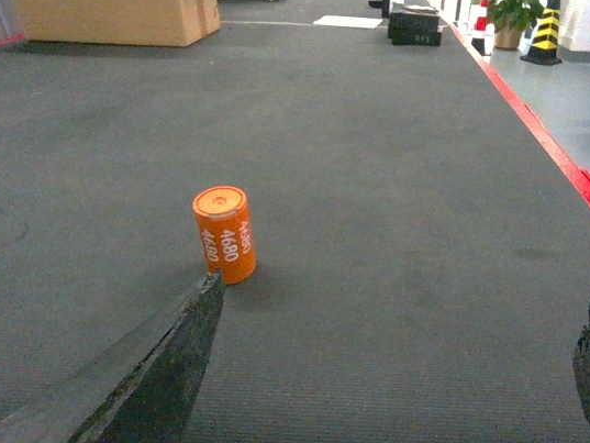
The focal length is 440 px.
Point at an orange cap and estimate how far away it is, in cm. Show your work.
Position in the image: (225, 234)
Edge pixels: (215, 186), (238, 282)
Apparent size = √((238 - 215)² + (282 - 186)²) = 99 px
True size ≈ 9.2 cm
Distance from the camera = focal length · true size / apparent size = 440 · 9.2 / 99 = 40.9 cm
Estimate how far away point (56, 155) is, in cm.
63.3
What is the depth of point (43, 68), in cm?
100.1
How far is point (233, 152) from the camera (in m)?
0.65
